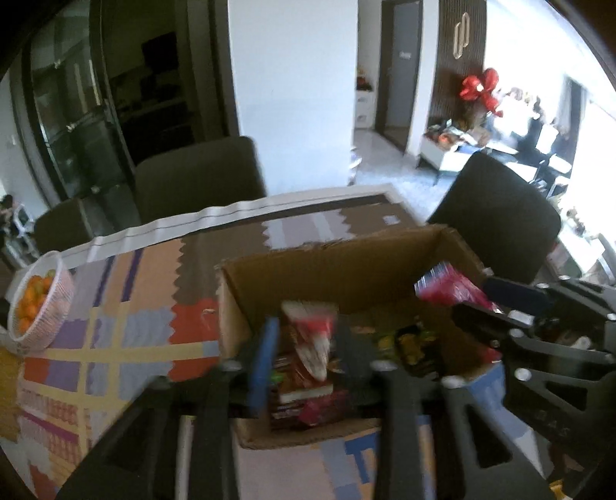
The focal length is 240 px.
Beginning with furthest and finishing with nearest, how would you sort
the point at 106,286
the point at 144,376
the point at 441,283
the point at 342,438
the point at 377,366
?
the point at 106,286 → the point at 144,376 → the point at 342,438 → the point at 441,283 → the point at 377,366

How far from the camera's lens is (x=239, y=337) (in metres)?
0.196

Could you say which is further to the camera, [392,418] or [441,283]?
[441,283]

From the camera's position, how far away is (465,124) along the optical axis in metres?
1.738

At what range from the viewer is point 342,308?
0.295 metres

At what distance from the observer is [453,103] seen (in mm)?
1626

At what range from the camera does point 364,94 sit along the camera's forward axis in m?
2.591

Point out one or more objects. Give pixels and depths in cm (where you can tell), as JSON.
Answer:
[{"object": "open cardboard box", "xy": [346, 261], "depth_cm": 22.1}, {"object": "pink-red foil packet", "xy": [450, 288], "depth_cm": 12.9}, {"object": "blurred red-and-white snack packet", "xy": [312, 338]}]

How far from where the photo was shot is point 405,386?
64 millimetres

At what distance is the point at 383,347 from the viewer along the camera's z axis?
27.3cm

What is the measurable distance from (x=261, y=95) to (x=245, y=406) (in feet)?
3.969

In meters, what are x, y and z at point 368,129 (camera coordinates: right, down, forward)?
(0.929, -1.954, 3.009)

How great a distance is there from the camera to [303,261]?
20.7 centimetres

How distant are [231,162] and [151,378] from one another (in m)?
0.516

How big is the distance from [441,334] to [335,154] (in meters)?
1.223

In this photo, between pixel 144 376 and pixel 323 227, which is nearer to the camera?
pixel 144 376

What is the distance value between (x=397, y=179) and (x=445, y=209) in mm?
1549

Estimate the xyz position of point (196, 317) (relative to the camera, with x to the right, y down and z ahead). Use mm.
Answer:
(-162, 83, 321)
